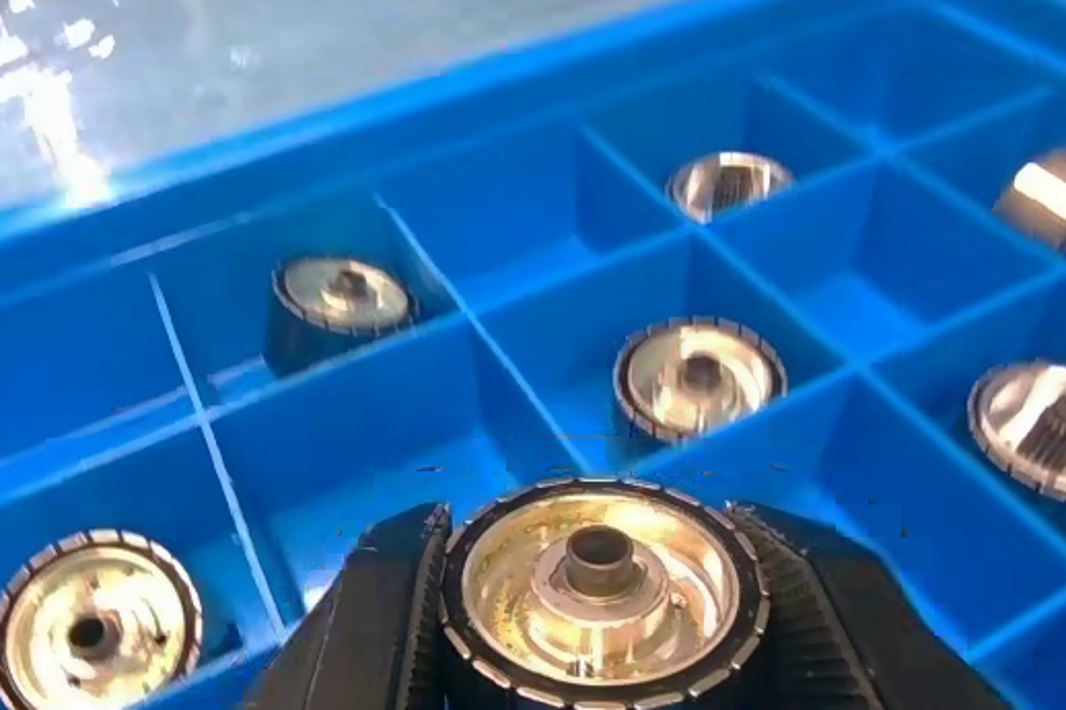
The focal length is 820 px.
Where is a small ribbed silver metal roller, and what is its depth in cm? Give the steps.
Pixel: (603, 601)
Edges: (449, 655), (754, 655)
Apparent size = 754 - 449 = 305 px
Actual size ≈ 2.8 cm
Distance = focal length × actual size / apparent size = 820 × 2.8 / 305 = 7.5 cm
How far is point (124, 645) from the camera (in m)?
0.14
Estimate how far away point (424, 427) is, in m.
0.17
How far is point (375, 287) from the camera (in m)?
0.18
